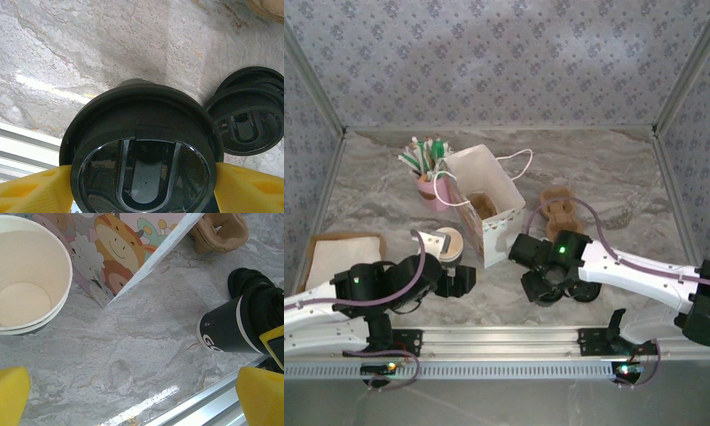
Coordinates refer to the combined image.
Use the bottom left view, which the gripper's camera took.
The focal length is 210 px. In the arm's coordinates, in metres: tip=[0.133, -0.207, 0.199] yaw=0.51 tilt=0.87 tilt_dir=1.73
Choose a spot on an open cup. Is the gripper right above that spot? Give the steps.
Open cup: pixel (10, 274)
Going straight down, the gripper lands at: (77, 377)
Gap right in the image ≈ -0.085 m
Gap up in the image ≈ 0.104 m
Image right, in the arm's axes = (cos(yaw), sin(yaw)) = (cos(0.51), sin(0.51)) = (0.873, 0.488)
Image up, in the arm's axes = (-sin(yaw), cos(yaw)) = (-0.488, 0.873)
Move = gap right × image right + gap up × image up = -0.085 × (0.873, 0.488) + 0.104 × (-0.488, 0.873) = (-0.125, 0.049) m
Target = tip + move = (0.133, -0.207) + (-0.125, 0.049) = (0.008, -0.158) m
Distance to move = √((-0.125)² + 0.049²) = 0.134 m
Lined up (within 0.02 m)? 0.134 ≥ 0.02, so no
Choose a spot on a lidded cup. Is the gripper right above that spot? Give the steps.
Lidded cup: pixel (228, 326)
Going straight down, the gripper lands at: (77, 377)
Gap right in the image ≈ 0.174 m
Gap up in the image ≈ 0.061 m
Image right, in the arm's axes = (cos(yaw), sin(yaw)) = (cos(0.51), sin(0.51)) = (0.873, 0.488)
Image up, in the arm's axes = (-sin(yaw), cos(yaw)) = (-0.488, 0.873)
Move = gap right × image right + gap up × image up = 0.174 × (0.873, 0.488) + 0.061 × (-0.488, 0.873) = (0.122, 0.138) m
Target = tip + move = (0.133, -0.207) + (0.122, 0.138) = (0.255, -0.069) m
Distance to move = √(0.122² + 0.138²) = 0.184 m
Lined up (within 0.02 m)? 0.184 ≥ 0.02, so no
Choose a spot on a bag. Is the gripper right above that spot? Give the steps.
Bag: pixel (132, 220)
Going straight down, the gripper lands at: (77, 377)
Gap right in the image ≈ 0.009 m
Gap up in the image ≈ 0.107 m
Image right, in the arm's axes = (cos(yaw), sin(yaw)) = (cos(0.51), sin(0.51)) = (0.873, 0.488)
Image up, in the arm's axes = (-sin(yaw), cos(yaw)) = (-0.488, 0.873)
Move = gap right × image right + gap up × image up = 0.009 × (0.873, 0.488) + 0.107 × (-0.488, 0.873) = (-0.044, 0.098) m
Target = tip + move = (0.133, -0.207) + (-0.044, 0.098) = (0.089, -0.109) m
Distance to move = √((-0.044)² + 0.098²) = 0.107 m
Lined up (within 0.02 m)? 0.107 ≥ 0.02, so no
